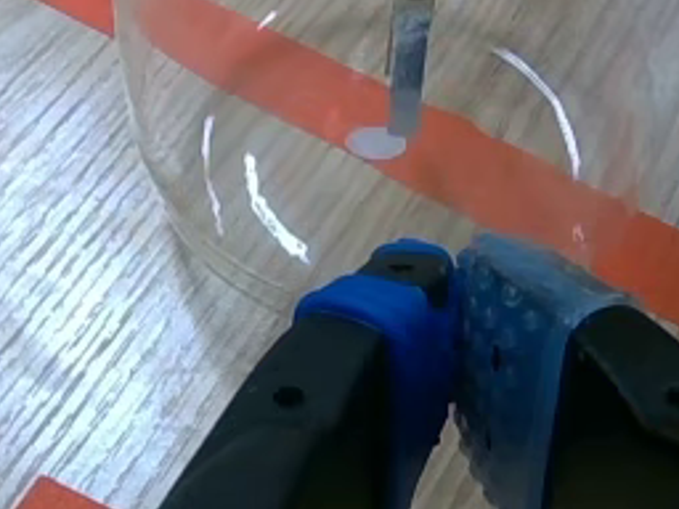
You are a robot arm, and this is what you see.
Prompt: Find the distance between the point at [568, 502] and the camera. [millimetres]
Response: It's 119 millimetres away.

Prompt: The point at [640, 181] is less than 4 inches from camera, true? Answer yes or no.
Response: no

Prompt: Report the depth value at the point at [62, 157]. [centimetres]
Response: Somewhere near 20.5 centimetres.

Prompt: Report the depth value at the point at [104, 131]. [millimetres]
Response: That's 209 millimetres.

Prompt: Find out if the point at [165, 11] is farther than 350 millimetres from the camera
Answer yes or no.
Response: no

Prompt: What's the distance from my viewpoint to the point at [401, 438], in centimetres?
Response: 12.8 centimetres, roughly.

